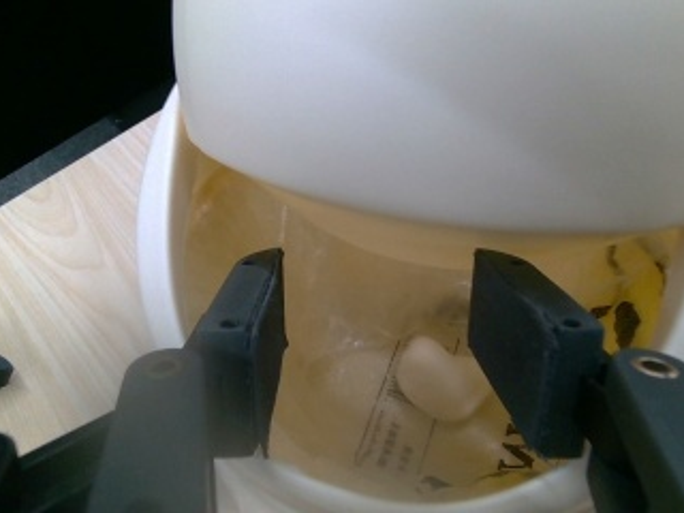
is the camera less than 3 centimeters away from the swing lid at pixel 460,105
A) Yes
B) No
B) No
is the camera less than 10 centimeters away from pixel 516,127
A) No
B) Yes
B) Yes
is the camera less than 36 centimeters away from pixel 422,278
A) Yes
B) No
A) Yes
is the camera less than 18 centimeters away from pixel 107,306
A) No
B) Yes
A) No
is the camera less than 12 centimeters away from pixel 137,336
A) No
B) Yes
A) No
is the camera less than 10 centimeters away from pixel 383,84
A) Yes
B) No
A) Yes
